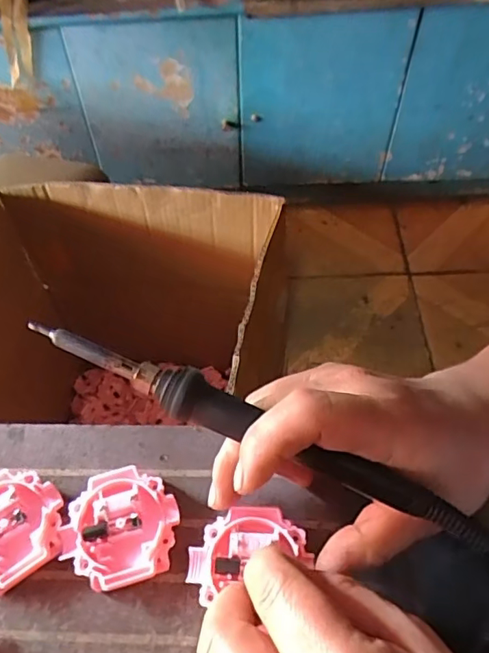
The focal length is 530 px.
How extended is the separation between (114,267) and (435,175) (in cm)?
87.1

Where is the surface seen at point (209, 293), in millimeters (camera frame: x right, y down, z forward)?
(-54, -50, 804)

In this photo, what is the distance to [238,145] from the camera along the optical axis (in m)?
1.182

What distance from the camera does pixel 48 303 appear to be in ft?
2.745

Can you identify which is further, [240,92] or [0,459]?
[240,92]

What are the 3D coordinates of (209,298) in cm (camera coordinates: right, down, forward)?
(-5.4, -4.3, 81.1)

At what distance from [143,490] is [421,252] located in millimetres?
1133

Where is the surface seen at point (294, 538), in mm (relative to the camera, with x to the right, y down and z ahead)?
(23, 97, 245)

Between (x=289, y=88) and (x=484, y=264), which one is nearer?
(x=289, y=88)

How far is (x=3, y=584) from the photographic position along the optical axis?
0.235 meters

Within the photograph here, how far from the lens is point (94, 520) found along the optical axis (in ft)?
0.815

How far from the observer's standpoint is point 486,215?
4.406ft

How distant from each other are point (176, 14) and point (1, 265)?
0.566m

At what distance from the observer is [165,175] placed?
1.231 meters

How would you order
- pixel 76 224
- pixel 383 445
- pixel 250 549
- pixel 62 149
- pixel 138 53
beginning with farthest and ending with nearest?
pixel 62 149 > pixel 138 53 > pixel 76 224 > pixel 250 549 > pixel 383 445

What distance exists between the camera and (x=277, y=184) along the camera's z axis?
1305 mm

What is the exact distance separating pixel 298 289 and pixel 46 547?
995 millimetres

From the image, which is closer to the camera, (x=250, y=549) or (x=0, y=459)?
(x=250, y=549)

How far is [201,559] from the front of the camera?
240 mm

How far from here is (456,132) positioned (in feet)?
3.936

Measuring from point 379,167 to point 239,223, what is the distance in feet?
2.379

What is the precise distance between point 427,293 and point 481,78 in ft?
1.492

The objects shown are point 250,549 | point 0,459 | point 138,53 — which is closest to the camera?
point 250,549
